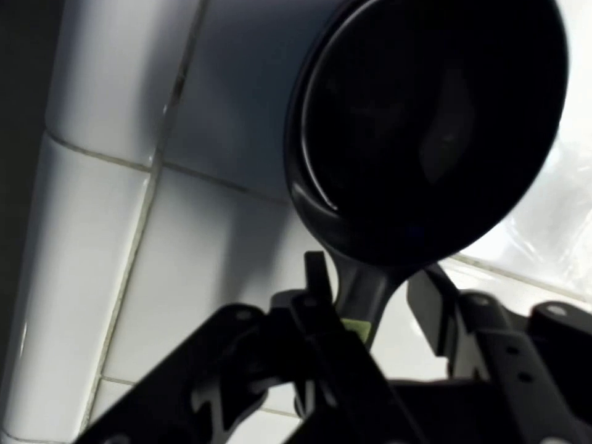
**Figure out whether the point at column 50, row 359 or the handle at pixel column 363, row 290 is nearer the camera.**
the handle at pixel column 363, row 290

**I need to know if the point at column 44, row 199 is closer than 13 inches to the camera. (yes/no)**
yes

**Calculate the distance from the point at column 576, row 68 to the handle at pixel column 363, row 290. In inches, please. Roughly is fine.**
5 inches

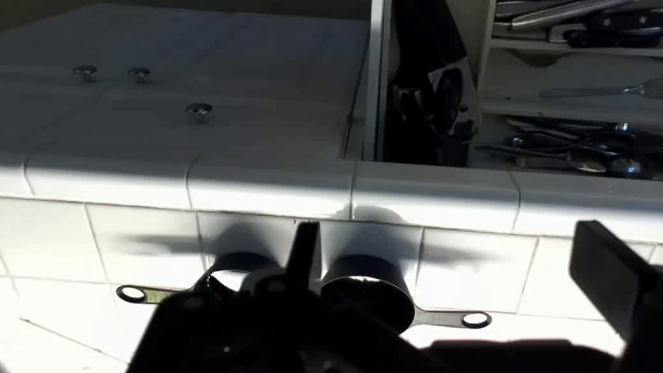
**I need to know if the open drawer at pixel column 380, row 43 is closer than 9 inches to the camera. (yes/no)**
no

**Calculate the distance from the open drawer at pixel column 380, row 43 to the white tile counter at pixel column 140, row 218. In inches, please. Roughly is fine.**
12 inches

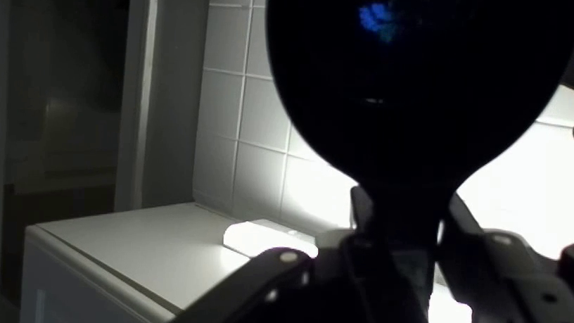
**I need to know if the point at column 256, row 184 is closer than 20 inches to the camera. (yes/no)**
no

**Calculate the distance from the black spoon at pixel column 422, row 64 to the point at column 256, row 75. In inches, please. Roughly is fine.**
29 inches

